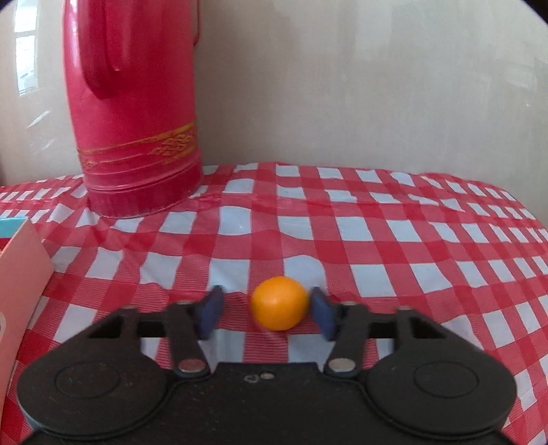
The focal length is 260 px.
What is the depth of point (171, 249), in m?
0.20
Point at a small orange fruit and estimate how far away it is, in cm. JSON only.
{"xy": [278, 300], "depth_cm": 13.2}
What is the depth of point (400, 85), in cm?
27.9
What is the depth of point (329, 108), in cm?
30.8
